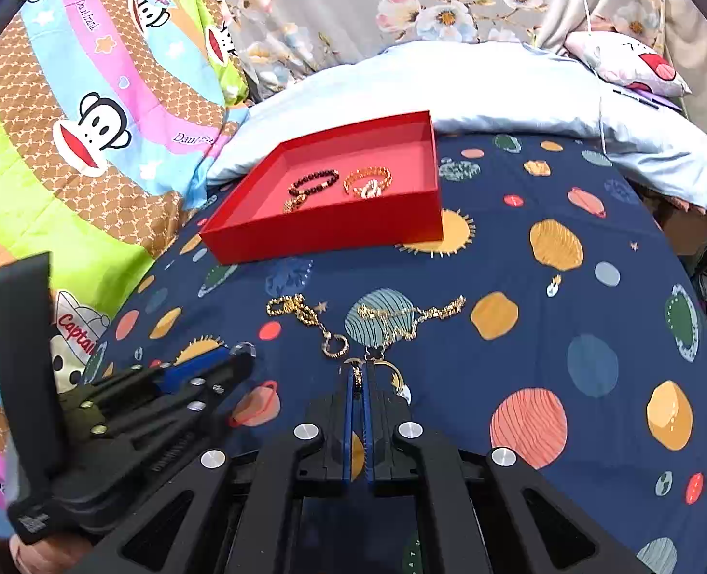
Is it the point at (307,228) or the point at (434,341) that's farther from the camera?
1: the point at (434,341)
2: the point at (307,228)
2
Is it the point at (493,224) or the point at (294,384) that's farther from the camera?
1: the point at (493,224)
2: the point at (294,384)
1
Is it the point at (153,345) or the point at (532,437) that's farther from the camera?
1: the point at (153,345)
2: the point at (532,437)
1
